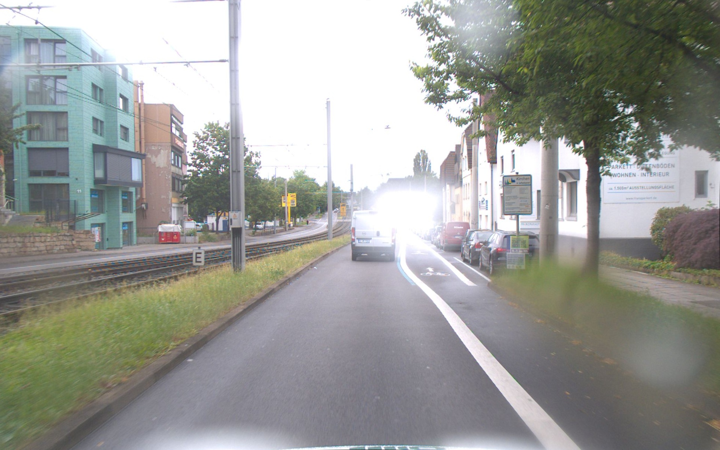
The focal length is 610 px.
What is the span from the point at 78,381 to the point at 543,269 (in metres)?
13.7

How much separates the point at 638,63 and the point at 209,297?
7.67 m

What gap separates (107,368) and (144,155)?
73004 mm

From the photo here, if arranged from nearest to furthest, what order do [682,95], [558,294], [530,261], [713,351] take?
1. [713,351]
2. [682,95]
3. [558,294]
4. [530,261]

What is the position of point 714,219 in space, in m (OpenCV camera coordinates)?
(9.53, -0.03, 16.54)

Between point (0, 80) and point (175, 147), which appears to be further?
point (175, 147)

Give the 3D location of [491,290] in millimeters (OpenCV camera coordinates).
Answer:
(3220, 1674, 15516)

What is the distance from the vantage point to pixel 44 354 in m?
5.73

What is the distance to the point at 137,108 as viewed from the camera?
73.2 metres

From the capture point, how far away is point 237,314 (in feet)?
32.2

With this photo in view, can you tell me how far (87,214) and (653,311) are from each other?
51097mm

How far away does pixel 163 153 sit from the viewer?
245 feet

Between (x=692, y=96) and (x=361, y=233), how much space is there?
19.5 m

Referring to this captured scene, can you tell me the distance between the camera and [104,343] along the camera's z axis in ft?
20.1

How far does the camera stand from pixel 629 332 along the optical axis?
7.76 meters

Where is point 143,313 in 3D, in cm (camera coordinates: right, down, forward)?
(-308, 122, 840)

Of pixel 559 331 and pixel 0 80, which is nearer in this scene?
pixel 559 331

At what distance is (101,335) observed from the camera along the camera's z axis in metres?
6.83

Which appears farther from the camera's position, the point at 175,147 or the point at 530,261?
the point at 175,147

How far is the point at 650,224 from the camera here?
24738mm

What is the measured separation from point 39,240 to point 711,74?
37.9 m

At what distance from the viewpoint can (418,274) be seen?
20406 millimetres

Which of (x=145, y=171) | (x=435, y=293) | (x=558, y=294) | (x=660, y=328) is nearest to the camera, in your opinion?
(x=660, y=328)
